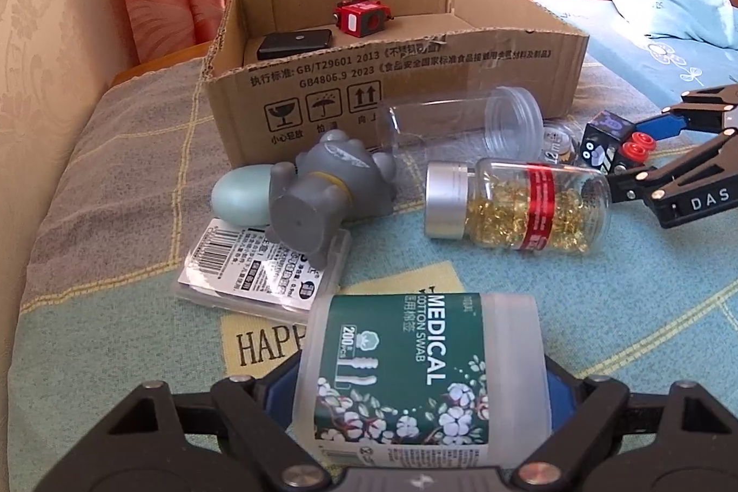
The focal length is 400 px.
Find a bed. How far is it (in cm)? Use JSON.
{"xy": [669, 34], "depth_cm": 84.4}
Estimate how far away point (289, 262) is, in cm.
19.0
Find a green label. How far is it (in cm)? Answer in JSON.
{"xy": [421, 380], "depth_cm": 11.9}
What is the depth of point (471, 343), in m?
0.127
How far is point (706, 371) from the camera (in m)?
0.169
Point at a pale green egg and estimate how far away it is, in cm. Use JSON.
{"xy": [240, 196], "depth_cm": 18.9}
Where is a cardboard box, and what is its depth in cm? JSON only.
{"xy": [394, 66], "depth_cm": 21.1}
